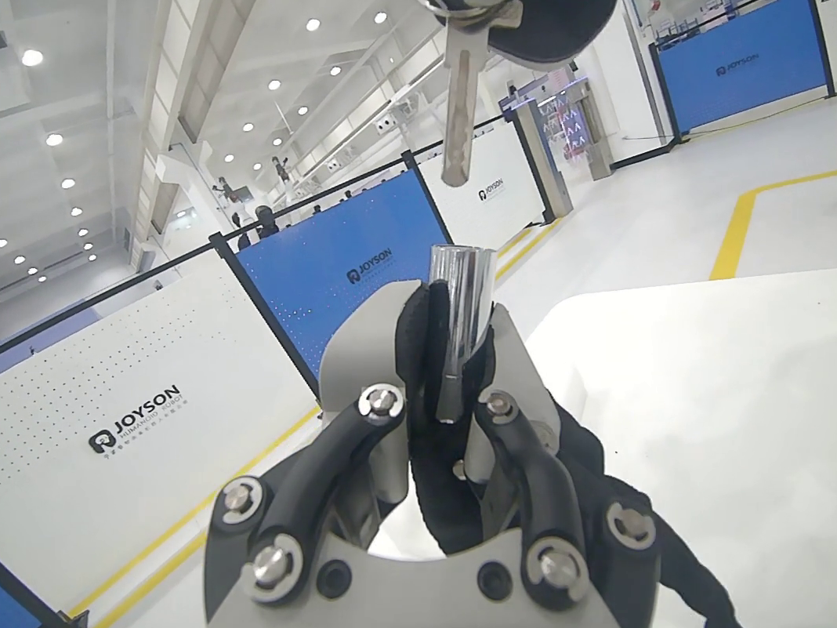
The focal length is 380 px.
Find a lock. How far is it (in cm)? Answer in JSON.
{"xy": [460, 287], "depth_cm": 10.4}
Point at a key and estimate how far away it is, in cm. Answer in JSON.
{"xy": [457, 122], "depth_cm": 9.6}
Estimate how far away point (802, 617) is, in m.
0.204
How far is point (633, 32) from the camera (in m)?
3.802
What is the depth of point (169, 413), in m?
1.924
